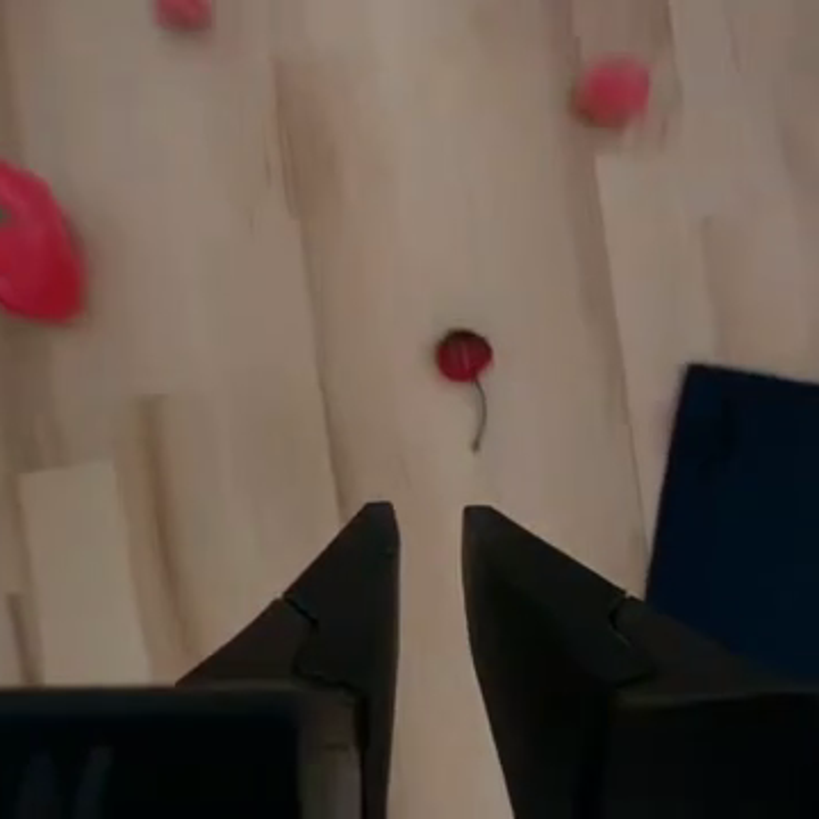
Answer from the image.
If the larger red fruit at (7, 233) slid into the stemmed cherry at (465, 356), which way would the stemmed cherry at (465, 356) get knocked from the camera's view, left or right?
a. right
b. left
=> a
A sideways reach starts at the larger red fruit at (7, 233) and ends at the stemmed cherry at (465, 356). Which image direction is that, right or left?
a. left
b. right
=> b
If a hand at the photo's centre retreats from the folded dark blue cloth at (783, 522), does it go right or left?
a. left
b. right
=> a
